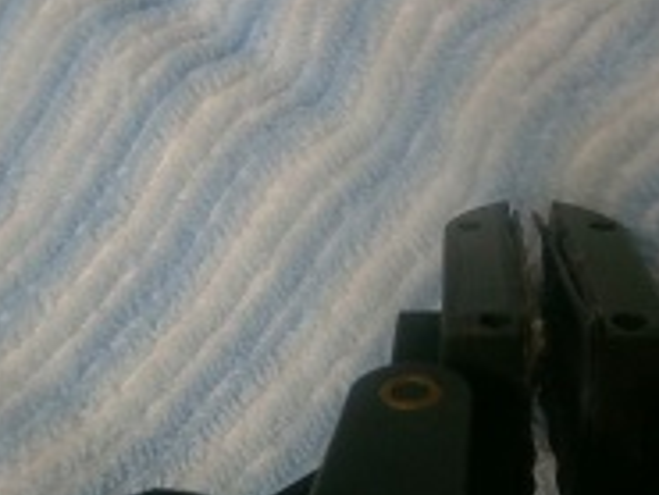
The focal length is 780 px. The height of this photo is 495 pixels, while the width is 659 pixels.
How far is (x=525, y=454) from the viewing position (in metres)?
0.08

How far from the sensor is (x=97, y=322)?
13.0 centimetres

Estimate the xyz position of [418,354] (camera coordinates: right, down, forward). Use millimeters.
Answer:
(10, 11, 83)

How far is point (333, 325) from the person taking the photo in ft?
0.39

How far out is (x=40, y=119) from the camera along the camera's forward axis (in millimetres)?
145

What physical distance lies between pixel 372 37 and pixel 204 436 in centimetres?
6.9

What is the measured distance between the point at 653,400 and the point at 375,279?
0.05 m

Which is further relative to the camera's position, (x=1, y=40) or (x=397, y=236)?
(x=1, y=40)

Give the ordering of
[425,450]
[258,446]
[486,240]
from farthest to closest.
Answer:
[258,446] > [486,240] > [425,450]

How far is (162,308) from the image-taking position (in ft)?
0.42

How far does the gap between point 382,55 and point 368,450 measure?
0.267 feet

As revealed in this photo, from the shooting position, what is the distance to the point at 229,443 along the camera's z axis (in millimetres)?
117

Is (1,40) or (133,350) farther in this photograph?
(1,40)

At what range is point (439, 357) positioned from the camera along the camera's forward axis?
0.08m

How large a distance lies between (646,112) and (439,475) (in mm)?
76

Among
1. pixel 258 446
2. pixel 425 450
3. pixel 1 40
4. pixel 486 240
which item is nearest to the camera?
pixel 425 450

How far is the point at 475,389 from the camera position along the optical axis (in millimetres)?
76

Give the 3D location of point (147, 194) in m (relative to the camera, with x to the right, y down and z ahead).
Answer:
(-0.029, -0.009, 0.134)

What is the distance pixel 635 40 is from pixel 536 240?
0.04 metres

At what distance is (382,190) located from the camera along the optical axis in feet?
0.40

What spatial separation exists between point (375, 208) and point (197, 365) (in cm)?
3.6

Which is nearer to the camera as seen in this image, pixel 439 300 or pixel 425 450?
pixel 425 450

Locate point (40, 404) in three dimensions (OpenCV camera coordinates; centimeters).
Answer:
(-4.4, 2.5, 13.0)
